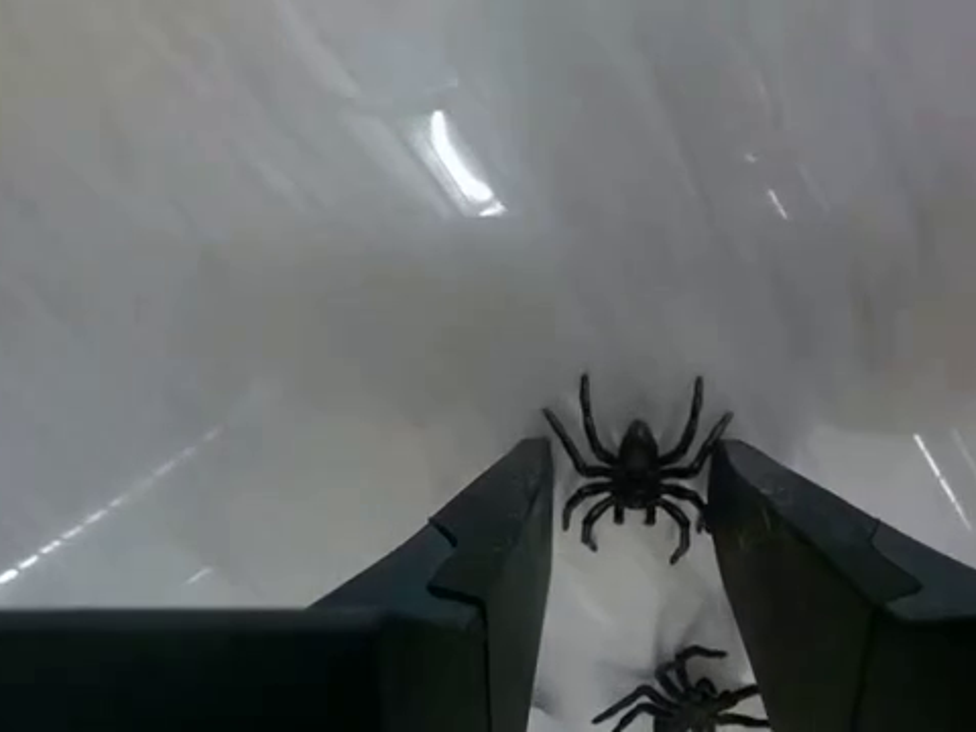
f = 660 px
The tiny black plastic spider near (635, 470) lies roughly 0.7 cm from the fingertips.
